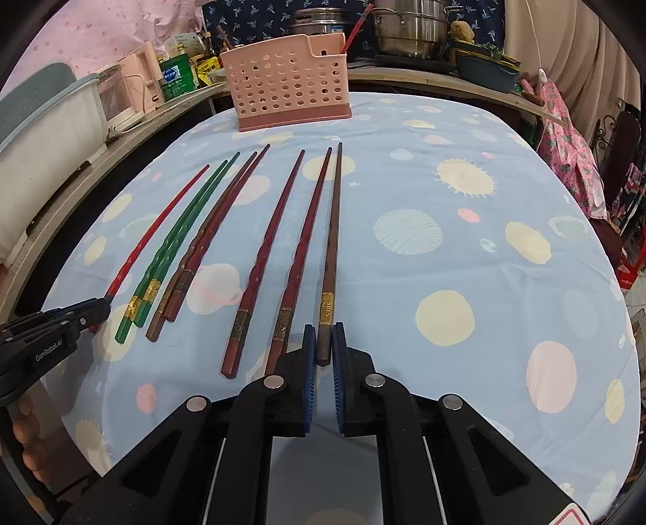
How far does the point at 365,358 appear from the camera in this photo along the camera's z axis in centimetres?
8.7

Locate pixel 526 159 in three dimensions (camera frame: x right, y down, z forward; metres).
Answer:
(0.278, -0.154, 0.233)

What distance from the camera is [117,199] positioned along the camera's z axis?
28.7 cm

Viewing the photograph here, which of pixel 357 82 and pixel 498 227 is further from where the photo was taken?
pixel 357 82

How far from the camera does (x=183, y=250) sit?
185mm

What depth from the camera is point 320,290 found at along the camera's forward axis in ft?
0.484

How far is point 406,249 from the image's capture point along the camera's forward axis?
0.520 ft

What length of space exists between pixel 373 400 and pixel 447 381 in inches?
2.43

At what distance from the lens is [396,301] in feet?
0.448

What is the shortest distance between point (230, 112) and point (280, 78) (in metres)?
0.256

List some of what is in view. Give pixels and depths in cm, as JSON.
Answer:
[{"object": "dark brown chopstick", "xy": [331, 242], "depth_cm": 16.7}, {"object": "pink perforated utensil holder", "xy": [284, 87], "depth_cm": 29.2}]

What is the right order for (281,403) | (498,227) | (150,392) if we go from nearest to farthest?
(281,403) → (150,392) → (498,227)

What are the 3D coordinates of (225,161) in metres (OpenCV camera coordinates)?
(-0.123, -0.136, 0.272)

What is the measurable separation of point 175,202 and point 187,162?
4.45 inches

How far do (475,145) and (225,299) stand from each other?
32.9 cm

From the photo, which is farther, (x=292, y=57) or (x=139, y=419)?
(x=292, y=57)

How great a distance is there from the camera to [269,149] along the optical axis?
0.909ft

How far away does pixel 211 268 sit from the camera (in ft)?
0.553
